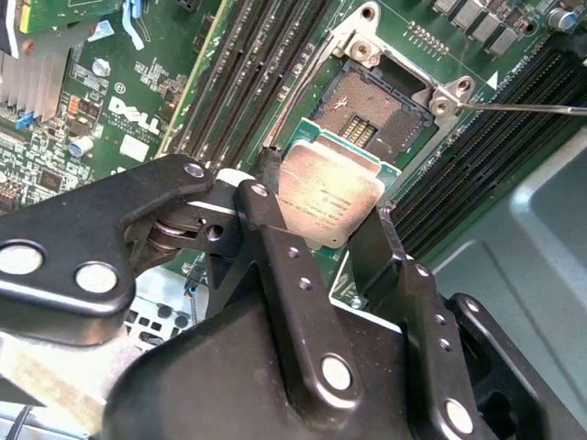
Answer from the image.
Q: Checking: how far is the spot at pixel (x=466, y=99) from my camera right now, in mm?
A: Depth: 171 millimetres.
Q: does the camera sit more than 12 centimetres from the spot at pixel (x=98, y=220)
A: no
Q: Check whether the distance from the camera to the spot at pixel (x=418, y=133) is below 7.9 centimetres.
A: no
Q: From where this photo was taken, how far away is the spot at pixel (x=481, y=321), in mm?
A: Maybe 106 millimetres.
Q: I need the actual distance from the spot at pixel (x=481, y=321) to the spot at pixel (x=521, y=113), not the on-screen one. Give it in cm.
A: About 11.6 centimetres.
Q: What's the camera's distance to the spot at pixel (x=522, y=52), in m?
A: About 0.159 metres from the camera.
